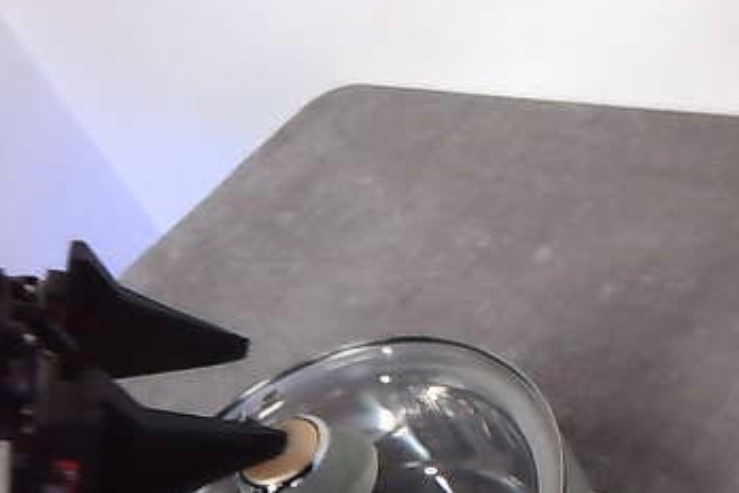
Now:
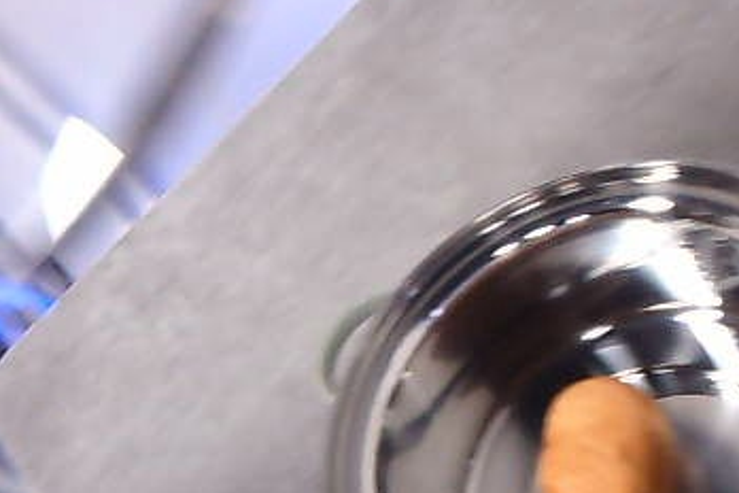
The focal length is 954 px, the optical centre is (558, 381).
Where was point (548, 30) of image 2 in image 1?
[310, 271]
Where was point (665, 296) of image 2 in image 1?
[405, 452]
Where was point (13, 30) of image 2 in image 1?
out of view
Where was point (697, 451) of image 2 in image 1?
out of view
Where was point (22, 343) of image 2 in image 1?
out of view
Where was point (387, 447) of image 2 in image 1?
out of view
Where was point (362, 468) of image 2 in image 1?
out of view
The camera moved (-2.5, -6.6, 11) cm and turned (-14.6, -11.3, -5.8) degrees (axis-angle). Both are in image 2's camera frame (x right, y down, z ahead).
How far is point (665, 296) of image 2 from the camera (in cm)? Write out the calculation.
Match in image 1: (405, 452)
Lens distortion: small
Corrected for the turn = (405, 452) rotated by (14.6, 11.3, 5.8) degrees = (600, 201)
Parallax in y = 201 − 296 = -95 px
Pixels from centre = 201 − 381 = -180 px
Depth = (focal length × move down − pixels from centre × move ahead) ÷ parallax = (954 × (-6.6) − (-180) × 11) ÷ (-95) = (-6296.4 − (-1980)) ÷ (-95) = -4316.4 ÷ (-95) = 45.4 cm
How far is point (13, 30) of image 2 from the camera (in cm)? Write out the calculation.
Match in image 1: out of view, so can't triangulate
Estimated depth ≈ 124.8 cm
